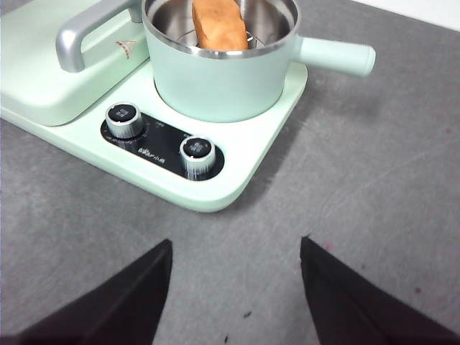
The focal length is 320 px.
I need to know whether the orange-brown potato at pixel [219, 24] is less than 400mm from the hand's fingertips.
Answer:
Yes.
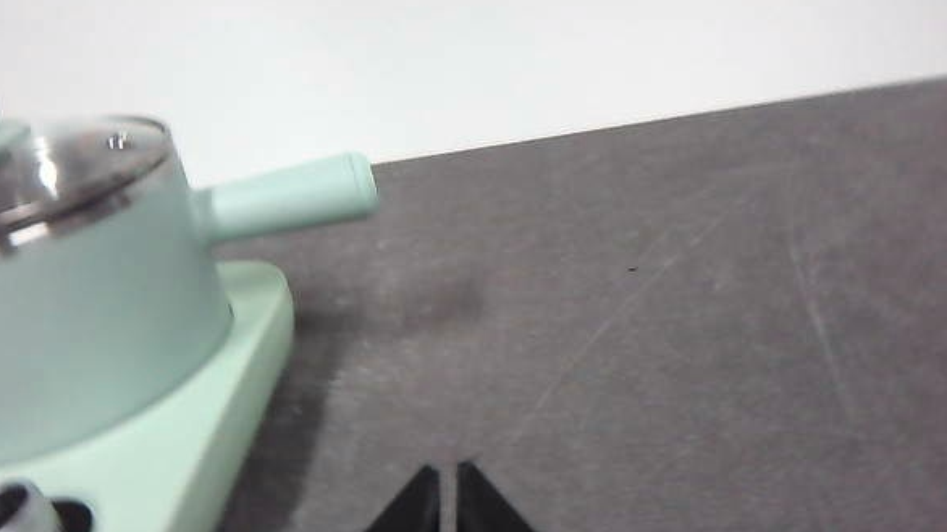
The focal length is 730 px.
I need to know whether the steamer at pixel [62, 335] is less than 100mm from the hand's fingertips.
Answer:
No.
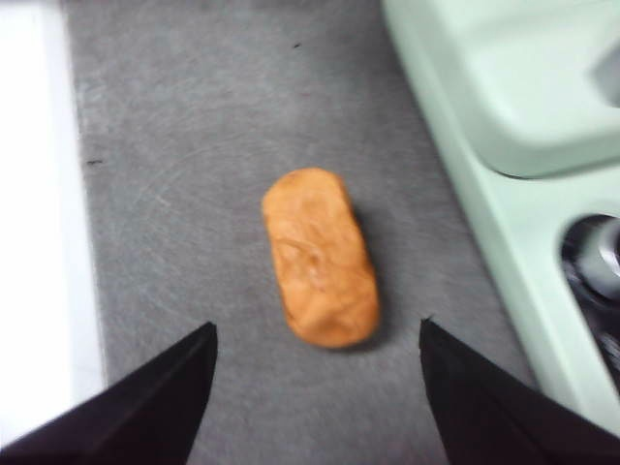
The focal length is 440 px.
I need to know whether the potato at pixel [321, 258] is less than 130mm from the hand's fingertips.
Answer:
Yes.
